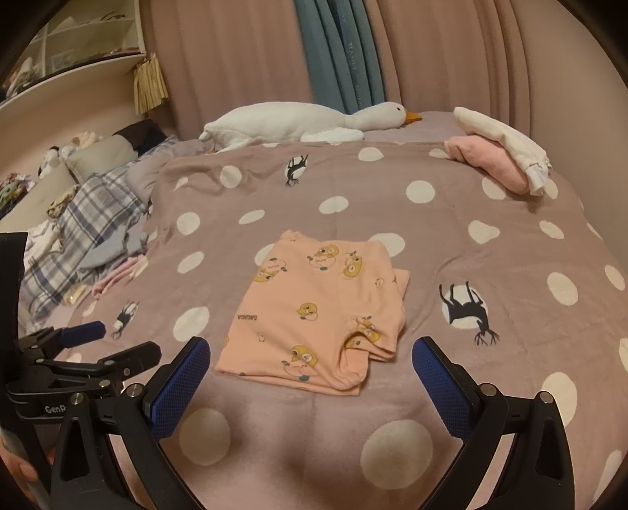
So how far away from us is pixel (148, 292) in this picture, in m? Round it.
0.42 m.
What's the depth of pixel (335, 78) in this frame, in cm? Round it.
96 cm.
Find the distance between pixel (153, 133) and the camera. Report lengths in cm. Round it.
109 cm.
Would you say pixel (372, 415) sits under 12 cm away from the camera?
No.
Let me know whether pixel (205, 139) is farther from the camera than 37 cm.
Yes.
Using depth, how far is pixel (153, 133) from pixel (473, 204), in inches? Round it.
65 in.
